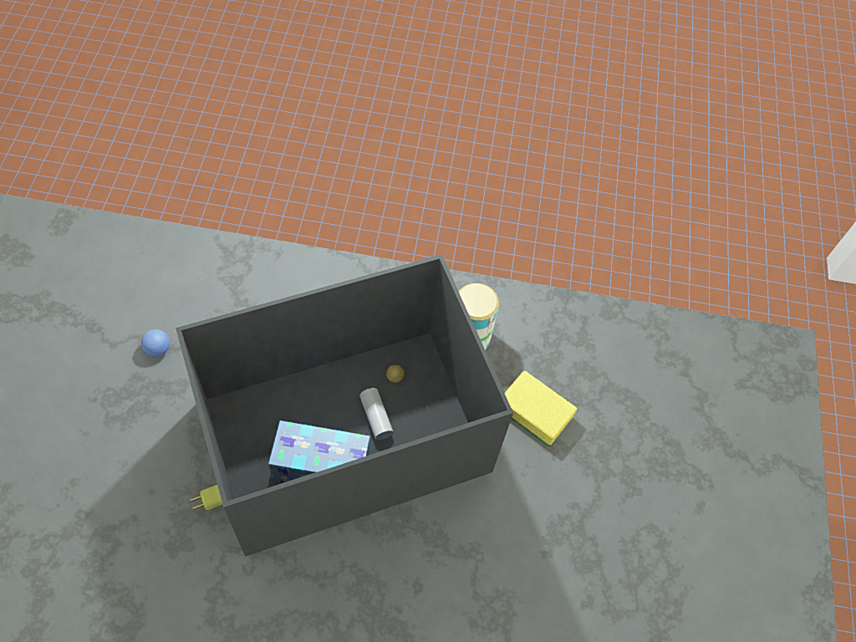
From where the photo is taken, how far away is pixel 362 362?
4.616 feet

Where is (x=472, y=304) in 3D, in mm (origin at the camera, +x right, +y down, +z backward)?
(68, -25, -1334)

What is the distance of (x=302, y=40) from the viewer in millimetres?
2818

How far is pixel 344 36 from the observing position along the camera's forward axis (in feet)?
9.315

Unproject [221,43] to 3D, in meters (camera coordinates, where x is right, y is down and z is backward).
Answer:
(-0.652, -0.879, -2.791)

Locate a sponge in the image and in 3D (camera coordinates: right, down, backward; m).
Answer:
(538, 408), at (0.169, 0.134, -1.349)

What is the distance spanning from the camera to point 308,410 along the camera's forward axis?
1360 mm

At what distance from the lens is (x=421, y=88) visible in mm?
2746

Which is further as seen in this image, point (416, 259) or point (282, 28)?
point (282, 28)

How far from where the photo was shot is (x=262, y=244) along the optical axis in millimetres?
1512

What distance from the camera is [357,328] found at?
1341 millimetres

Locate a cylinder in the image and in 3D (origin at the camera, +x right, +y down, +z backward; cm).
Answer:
(376, 414), at (-7.8, 14.1, -133.2)

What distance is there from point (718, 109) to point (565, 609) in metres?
2.013

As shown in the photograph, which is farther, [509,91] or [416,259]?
[509,91]

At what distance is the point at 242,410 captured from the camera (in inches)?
53.29

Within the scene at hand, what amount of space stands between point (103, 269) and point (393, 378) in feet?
1.722

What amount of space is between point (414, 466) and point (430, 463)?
2.7cm

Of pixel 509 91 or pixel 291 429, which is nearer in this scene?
pixel 291 429

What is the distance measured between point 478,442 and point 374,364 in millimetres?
282
